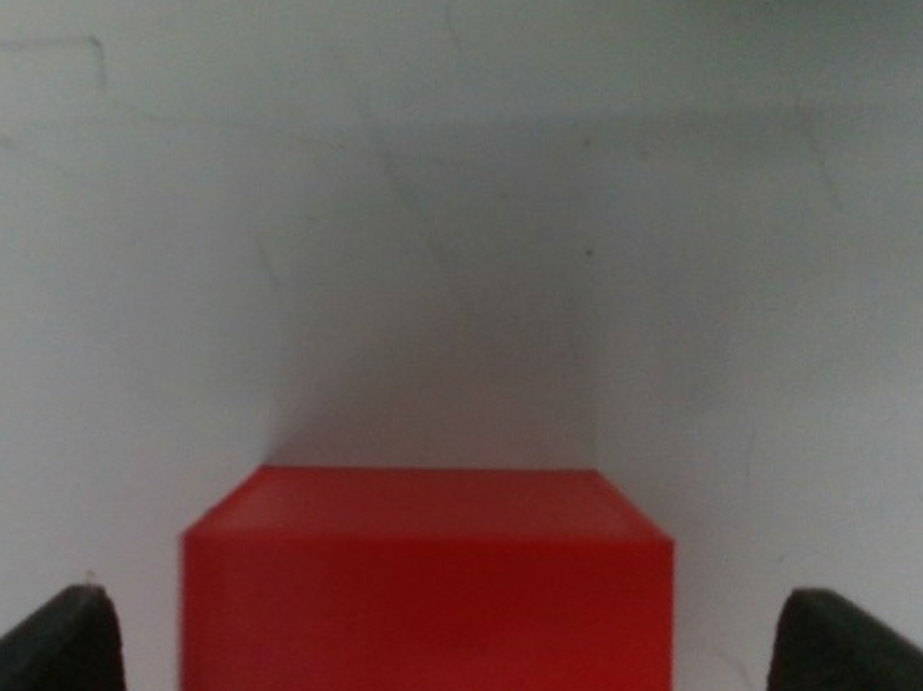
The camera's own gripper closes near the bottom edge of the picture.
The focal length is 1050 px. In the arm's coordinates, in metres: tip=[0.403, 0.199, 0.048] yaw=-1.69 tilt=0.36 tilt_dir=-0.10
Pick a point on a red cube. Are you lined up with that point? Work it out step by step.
Red cube: pixel (426, 664)
Going straight down, the gripper lands at: (433, 684)
Error right in the image ≈ -0.001 m
Error up in the image ≈ 0.005 m
Image right, in the arm's axes = (cos(yaw), sin(yaw)) = (cos(-1.69), sin(-1.69)) = (-0.119, -0.993)
Image up, in the arm's axes = (-sin(yaw), cos(yaw)) = (0.993, -0.119)
Move = error right * image right + error up * image up = -0.001 * (-0.119, -0.993) + 0.005 * (0.993, -0.119) = (0.005, 0.000) m
New position = tip + move = (0.403, 0.199) + (0.005, 0.000) = (0.408, 0.199) m
Distance to move = sqrt(0.005^2 + 0.000^2) = 0.005 m
Lined up (within 0.02 m)? 0.005 < 0.02, so yes
